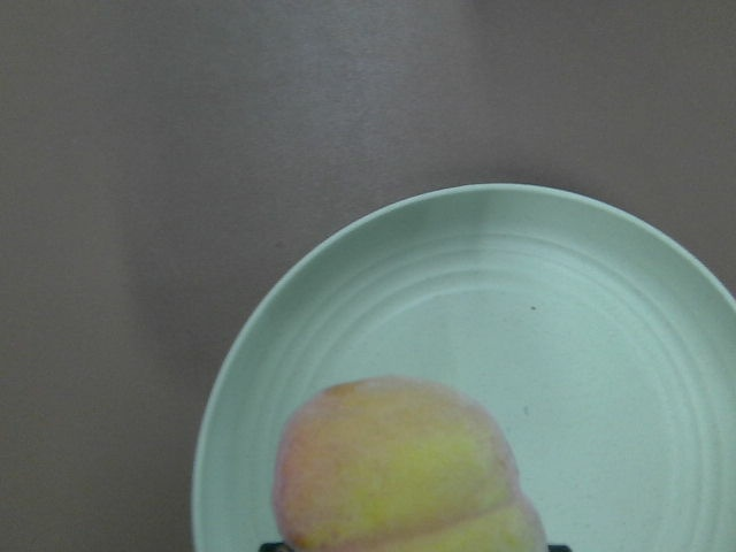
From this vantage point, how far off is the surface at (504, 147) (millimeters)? Depth: 241 mm.
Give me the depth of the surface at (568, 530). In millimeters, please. I'd estimate 222 mm.
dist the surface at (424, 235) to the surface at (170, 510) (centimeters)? About 15.7 cm apart.
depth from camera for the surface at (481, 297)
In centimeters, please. It's about 22.9 cm away.
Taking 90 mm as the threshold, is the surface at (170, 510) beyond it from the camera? yes
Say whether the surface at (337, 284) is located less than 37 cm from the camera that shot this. yes
